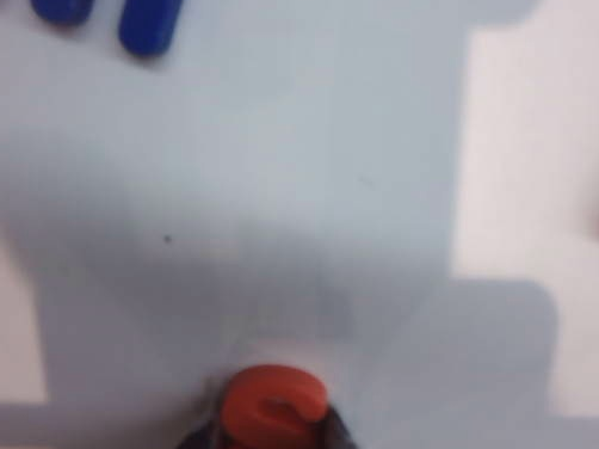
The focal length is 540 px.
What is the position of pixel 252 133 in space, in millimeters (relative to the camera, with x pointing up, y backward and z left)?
(15, -87, 8)

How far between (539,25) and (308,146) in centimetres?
3.9

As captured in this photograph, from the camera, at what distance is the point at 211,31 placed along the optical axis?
8.3 centimetres

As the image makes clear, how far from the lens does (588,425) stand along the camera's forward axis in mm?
99

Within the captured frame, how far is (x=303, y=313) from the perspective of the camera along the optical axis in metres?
0.10

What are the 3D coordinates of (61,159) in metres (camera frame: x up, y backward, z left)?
(0.011, -0.091, 0.039)

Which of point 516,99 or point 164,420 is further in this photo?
point 164,420

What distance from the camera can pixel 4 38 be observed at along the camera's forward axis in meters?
0.09

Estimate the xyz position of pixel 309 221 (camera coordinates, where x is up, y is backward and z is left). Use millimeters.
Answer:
(1, -91, -2)

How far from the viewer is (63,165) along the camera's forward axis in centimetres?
9.1

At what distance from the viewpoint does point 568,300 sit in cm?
9.2

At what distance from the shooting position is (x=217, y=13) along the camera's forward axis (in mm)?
82

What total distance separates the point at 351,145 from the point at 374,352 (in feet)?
0.12

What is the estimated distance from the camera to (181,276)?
0.10m

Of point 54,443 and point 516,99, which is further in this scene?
point 54,443

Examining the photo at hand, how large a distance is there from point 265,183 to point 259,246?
1.1 centimetres

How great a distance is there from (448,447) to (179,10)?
0.293 feet

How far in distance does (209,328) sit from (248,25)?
0.171ft

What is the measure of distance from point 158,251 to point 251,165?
2.2 cm

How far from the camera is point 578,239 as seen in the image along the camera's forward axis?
8.9 cm
